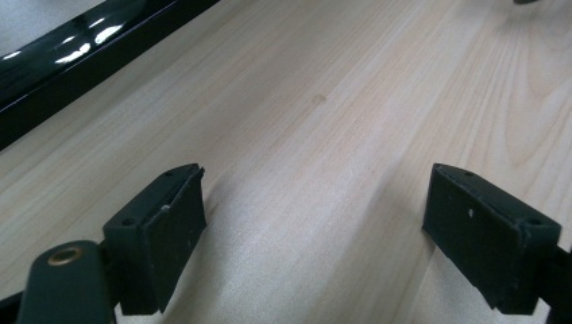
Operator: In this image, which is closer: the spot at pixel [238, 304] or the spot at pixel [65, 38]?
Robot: The spot at pixel [238, 304]
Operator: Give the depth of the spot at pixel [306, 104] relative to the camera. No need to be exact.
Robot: 5 inches
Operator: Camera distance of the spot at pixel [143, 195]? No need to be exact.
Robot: 3 inches
